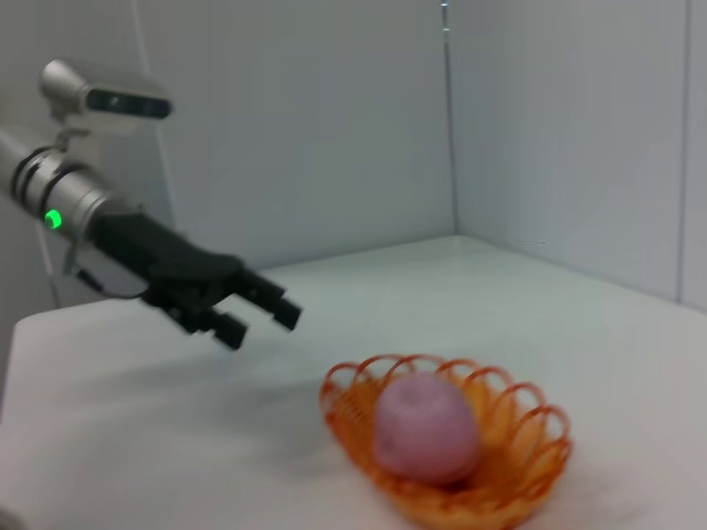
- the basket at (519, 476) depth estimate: 370 mm
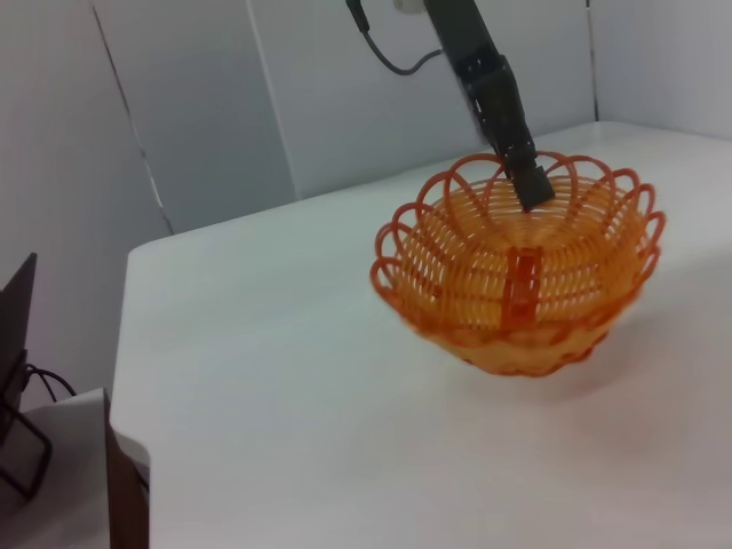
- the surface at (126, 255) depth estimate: 1139 mm
